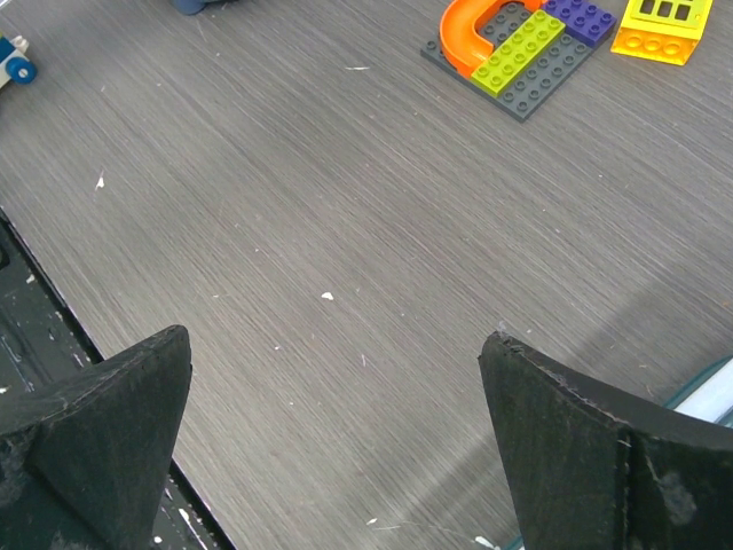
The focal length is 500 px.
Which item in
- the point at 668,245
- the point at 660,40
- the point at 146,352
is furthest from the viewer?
the point at 660,40

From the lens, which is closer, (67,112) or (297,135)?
(297,135)

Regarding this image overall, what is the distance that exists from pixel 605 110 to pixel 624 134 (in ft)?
0.096

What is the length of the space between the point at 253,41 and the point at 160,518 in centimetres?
47.8

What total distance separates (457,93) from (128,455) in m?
0.455

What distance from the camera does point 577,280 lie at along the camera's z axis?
0.413 meters

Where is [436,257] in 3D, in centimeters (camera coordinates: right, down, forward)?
(6.1, -1.5, 43.4)

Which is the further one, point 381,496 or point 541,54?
point 541,54

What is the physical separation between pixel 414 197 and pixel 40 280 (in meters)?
0.385

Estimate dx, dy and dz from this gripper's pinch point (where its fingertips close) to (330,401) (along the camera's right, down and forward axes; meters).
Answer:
(-0.020, 0.085, 0.260)

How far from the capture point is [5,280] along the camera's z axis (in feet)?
1.586

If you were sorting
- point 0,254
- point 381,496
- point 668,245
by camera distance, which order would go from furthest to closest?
point 0,254 > point 668,245 > point 381,496

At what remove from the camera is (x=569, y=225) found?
1.404 feet

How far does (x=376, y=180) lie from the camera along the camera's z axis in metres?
0.465

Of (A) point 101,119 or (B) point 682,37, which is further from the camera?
(A) point 101,119

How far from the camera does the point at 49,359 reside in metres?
0.452

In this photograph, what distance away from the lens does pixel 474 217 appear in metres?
0.441

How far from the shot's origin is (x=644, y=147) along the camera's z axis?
44.0 centimetres

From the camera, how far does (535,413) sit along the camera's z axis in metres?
0.109

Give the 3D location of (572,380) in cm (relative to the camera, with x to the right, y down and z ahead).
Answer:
(4.2, 2.2, 10.3)

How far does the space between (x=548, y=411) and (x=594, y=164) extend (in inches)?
15.58

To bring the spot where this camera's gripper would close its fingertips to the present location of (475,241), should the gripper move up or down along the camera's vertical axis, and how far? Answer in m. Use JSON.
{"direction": "up", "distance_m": 0.049}

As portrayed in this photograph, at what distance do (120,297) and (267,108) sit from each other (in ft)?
0.781

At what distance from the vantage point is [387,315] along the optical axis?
0.424 meters

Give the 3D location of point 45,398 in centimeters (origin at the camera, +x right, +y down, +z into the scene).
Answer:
(-6.0, 2.3, 8.9)

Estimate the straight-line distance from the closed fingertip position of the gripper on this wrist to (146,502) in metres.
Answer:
0.065

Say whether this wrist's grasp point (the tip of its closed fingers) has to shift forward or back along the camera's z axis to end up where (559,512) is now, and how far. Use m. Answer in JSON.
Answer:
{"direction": "back", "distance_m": 0.051}
